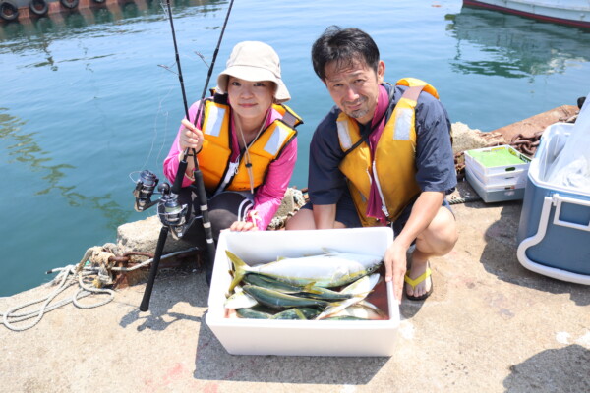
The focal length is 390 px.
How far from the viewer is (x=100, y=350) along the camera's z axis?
252 centimetres

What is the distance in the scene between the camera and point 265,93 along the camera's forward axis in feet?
8.66

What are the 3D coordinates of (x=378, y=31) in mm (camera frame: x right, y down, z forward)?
(3342, -6625, 15633)

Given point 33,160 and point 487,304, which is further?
point 33,160

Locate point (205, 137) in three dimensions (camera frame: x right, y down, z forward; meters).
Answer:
(-0.67, -0.44, 2.88)

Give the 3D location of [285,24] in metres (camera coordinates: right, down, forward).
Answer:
(-0.43, -8.01, 18.03)

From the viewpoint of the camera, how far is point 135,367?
2373mm

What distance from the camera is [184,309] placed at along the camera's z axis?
2779 mm

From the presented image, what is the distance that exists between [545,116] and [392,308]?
4.74m

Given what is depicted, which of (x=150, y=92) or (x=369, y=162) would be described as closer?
(x=369, y=162)

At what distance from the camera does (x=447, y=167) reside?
8.01 feet

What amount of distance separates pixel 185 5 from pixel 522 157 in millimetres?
29597

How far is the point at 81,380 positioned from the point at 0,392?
0.48 metres

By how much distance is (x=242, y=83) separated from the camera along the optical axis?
2.59m

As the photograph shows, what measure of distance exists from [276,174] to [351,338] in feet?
4.65

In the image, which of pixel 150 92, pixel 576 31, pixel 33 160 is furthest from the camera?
pixel 576 31

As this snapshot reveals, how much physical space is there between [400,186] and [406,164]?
173 millimetres

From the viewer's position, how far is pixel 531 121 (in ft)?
17.5

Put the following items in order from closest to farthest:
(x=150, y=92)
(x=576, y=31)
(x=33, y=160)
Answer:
(x=33, y=160), (x=150, y=92), (x=576, y=31)

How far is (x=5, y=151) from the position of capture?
315 inches

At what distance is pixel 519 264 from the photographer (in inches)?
116

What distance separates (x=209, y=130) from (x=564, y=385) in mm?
2657
